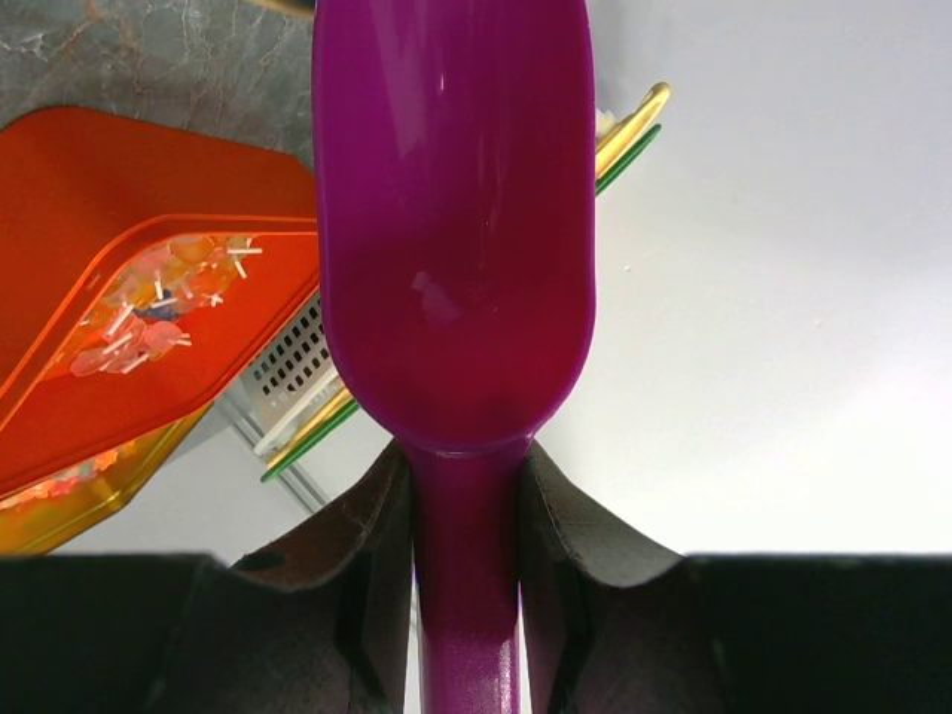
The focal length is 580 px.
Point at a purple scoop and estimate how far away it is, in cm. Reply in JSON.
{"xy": [454, 104], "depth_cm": 10.9}
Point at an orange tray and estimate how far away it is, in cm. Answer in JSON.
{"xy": [97, 186], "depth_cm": 19.4}
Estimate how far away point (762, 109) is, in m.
0.473
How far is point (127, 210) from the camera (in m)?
0.195
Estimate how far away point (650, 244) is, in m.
0.552
